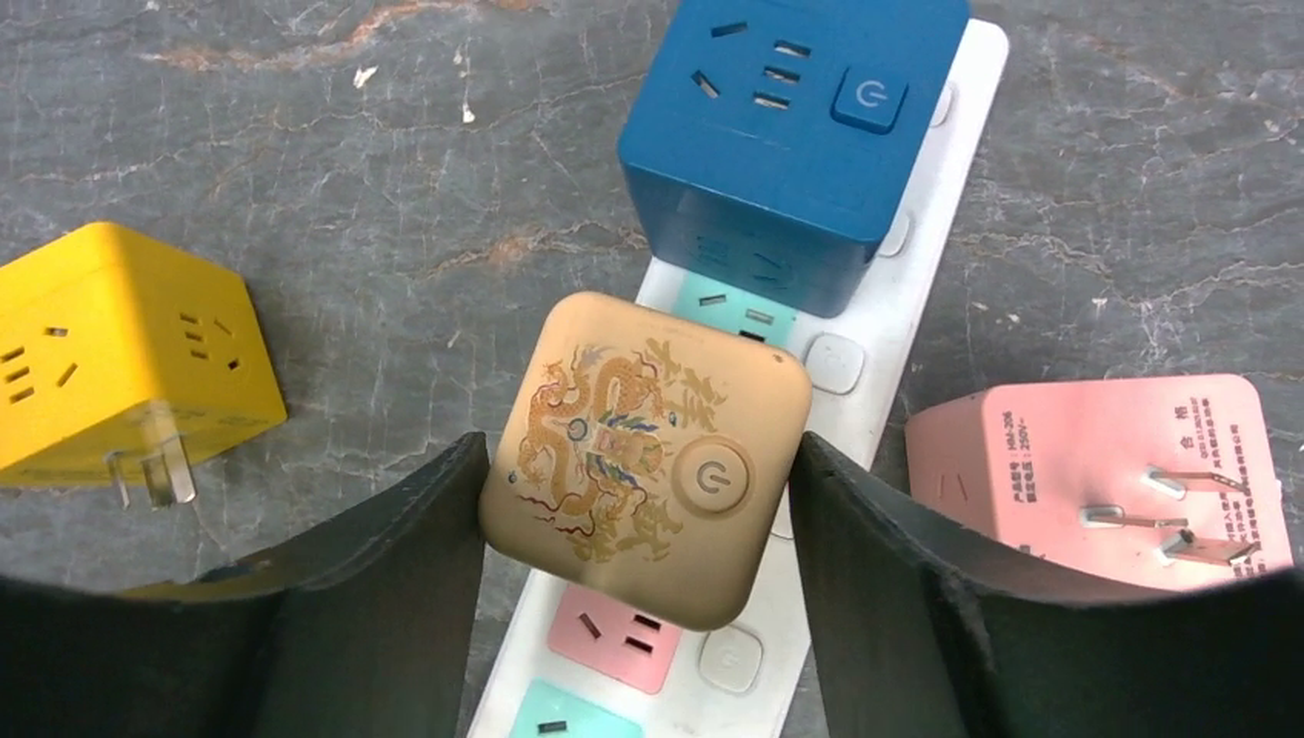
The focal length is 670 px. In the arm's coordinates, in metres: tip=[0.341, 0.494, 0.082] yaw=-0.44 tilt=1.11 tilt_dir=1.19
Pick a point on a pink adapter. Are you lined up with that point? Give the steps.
Pink adapter: pixel (1106, 472)
Going straight down, the gripper lands at: (641, 446)
Offset right in the picture ≈ 0.100 m
Offset up in the picture ≈ -0.007 m
Picture right, in the arm's axes = (cos(yaw), sin(yaw)) = (cos(-0.44), sin(-0.44)) = (0.905, -0.426)
Picture up, in the arm's axes = (-sin(yaw), cos(yaw)) = (0.426, 0.905)
Move = offset right · picture right + offset up · picture up = 0.100 · (0.905, -0.426) + (-0.007) · (0.426, 0.905) = (0.088, -0.049) m
New position = tip + move = (0.341, 0.494) + (0.088, -0.049) = (0.429, 0.445) m
Distance to move = √(0.088² + (-0.049)²) = 0.101 m
Lined up (within 0.02 m)? 0.101 ≥ 0.02, so no
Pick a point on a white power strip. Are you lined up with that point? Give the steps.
White power strip: pixel (721, 698)
Going straight down, the gripper lands at: (641, 446)
Offset right in the picture ≈ 0.016 m
Offset up in the picture ≈ -0.062 m
Picture right, in the arm's axes = (cos(yaw), sin(yaw)) = (cos(-0.44), sin(-0.44)) = (0.905, -0.426)
Picture up, in the arm's axes = (-sin(yaw), cos(yaw)) = (0.426, 0.905)
Move = offset right · picture right + offset up · picture up = 0.016 · (0.905, -0.426) + (-0.062) · (0.426, 0.905) = (-0.012, -0.063) m
New position = tip + move = (0.341, 0.494) + (-0.012, -0.063) = (0.329, 0.431) m
Distance to move = √((-0.012)² + (-0.063)²) = 0.064 m
Lined up (within 0.02 m)? 0.064 ≥ 0.02, so no
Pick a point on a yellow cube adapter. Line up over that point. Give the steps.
Yellow cube adapter: pixel (137, 380)
Going straight down, the gripper lands at: (641, 446)
Offset right in the picture ≈ -0.139 m
Offset up in the picture ≈ 0.021 m
Picture right, in the arm's axes = (cos(yaw), sin(yaw)) = (cos(-0.44), sin(-0.44)) = (0.905, -0.426)
Picture up, in the arm's axes = (-sin(yaw), cos(yaw)) = (0.426, 0.905)
Move = offset right · picture right + offset up · picture up = -0.139 · (0.905, -0.426) + 0.021 · (0.426, 0.905) = (-0.117, 0.078) m
New position = tip + move = (0.341, 0.494) + (-0.117, 0.078) = (0.224, 0.572) m
Distance to move = √((-0.117)² + 0.078²) = 0.141 m
Lined up to begin with (within 0.02 m)? 0.141 ≥ 0.02, so no
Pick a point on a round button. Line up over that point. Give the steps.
Round button: pixel (712, 469)
Going straight down, the gripper lands at: (641, 446)
Offset right in the picture ≈ 0.016 m
Offset up in the picture ≈ -0.007 m
Picture right, in the arm's axes = (cos(yaw), sin(yaw)) = (cos(-0.44), sin(-0.44)) = (0.905, -0.426)
Picture up, in the arm's axes = (-sin(yaw), cos(yaw)) = (0.426, 0.905)
Move = offset right · picture right + offset up · picture up = 0.016 · (0.905, -0.426) + (-0.007) · (0.426, 0.905) = (0.011, -0.013) m
New position = tip + move = (0.341, 0.494) + (0.011, -0.013) = (0.352, 0.481) m
Distance to move = √(0.011² + (-0.013)²) = 0.017 m
Lined up to begin with (within 0.02 m)? 0.017 < 0.02, so yes
